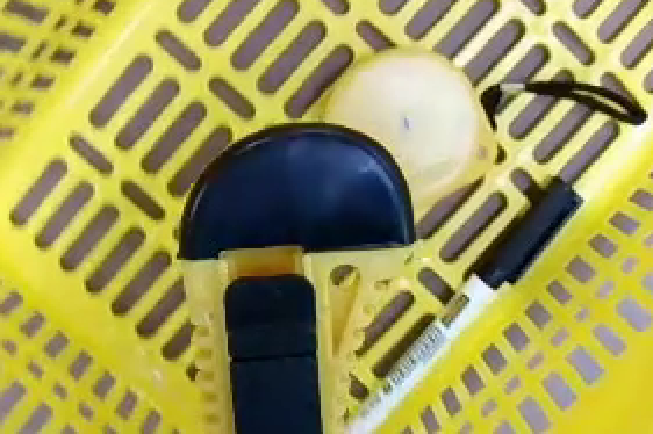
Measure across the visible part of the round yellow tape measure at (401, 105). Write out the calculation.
Actual span ≈ 5.9 cm
Edges: (362, 63), (472, 182)
Span in pixels = √((472 - 362)² + (182 - 63)²) = 162 px
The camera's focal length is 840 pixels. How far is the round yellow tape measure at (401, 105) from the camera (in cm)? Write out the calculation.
Distance = focal length · actual span / span in pixels = 840 · 5.9 / 162 = 30.6 cm
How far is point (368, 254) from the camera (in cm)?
12.4
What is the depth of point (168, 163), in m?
0.326
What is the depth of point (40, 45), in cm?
27.0
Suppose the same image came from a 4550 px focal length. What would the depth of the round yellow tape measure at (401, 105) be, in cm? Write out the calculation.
Distance = focal length · actual span / span in pixels = 4550 · 5.9 / 162 = 165.7 cm
